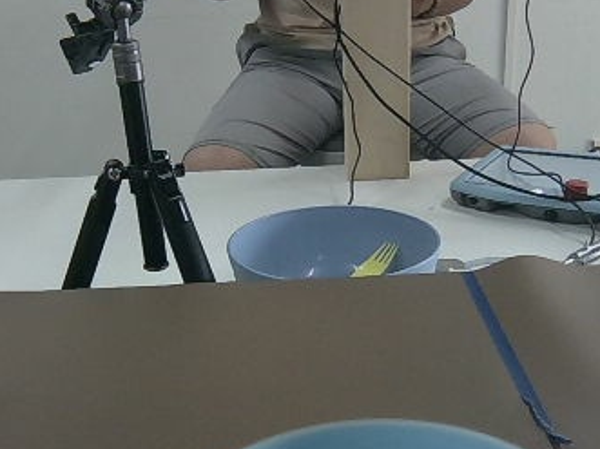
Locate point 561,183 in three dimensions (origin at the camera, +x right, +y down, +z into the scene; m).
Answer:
(0.336, -0.052, 1.083)

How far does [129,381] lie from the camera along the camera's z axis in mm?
540

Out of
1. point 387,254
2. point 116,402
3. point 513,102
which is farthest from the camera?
point 513,102

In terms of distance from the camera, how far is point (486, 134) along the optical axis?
1.403 meters

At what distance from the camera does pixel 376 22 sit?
1.194 meters

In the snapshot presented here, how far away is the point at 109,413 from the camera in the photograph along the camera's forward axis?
504mm

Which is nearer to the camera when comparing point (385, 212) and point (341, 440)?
point (341, 440)

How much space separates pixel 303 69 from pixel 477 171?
533mm

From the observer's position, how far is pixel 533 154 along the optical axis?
48.36 inches

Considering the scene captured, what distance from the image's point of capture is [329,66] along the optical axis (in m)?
1.609

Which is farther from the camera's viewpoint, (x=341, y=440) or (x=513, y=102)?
(x=513, y=102)

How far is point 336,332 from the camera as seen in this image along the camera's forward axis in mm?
588

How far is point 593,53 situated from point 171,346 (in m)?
2.260

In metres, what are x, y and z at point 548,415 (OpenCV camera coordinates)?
(0.143, 0.110, 0.480)

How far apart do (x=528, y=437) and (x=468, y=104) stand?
1.060 metres

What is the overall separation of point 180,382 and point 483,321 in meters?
0.218

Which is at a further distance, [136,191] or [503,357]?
[136,191]

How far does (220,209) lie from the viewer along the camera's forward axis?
1165mm

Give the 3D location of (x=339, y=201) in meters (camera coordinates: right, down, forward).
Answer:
(0.055, -0.031, 1.167)

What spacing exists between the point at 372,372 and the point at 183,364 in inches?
4.93

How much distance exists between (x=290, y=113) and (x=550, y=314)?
964 mm

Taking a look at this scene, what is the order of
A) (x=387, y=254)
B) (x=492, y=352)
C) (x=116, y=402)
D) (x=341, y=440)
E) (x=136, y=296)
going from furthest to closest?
(x=387, y=254)
(x=136, y=296)
(x=492, y=352)
(x=116, y=402)
(x=341, y=440)

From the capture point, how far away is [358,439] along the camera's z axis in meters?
0.209
